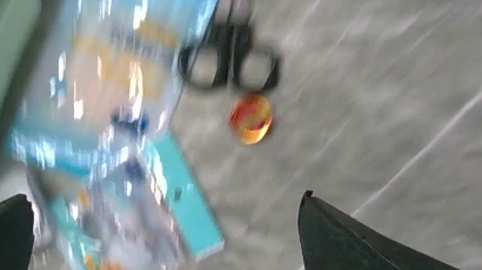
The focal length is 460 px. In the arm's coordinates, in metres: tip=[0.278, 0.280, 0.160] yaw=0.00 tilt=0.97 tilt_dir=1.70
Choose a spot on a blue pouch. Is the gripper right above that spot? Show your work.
Blue pouch: at (104, 93)
Going straight down, the gripper lands at: (217, 199)
Error right in the image ≈ -0.069 m
Error up in the image ≈ 0.066 m
Image right, in the arm's axes = (cos(yaw), sin(yaw)) = (cos(0.00), sin(0.00)) = (1.000, 0.000)
Image up, in the arm's axes = (-sin(yaw), cos(yaw)) = (0.000, 1.000)
Move = error right × image right + error up × image up = -0.069 × (1.000, 0.000) + 0.066 × (0.000, 1.000) = (-0.069, 0.066) m
Target = tip + move = (0.278, 0.280) + (-0.069, 0.066) = (0.209, 0.346) m
Distance to move = √((-0.069)² + 0.066²) = 0.095 m
Lined up (within 0.02 m)? 0.095 ≥ 0.02, so no
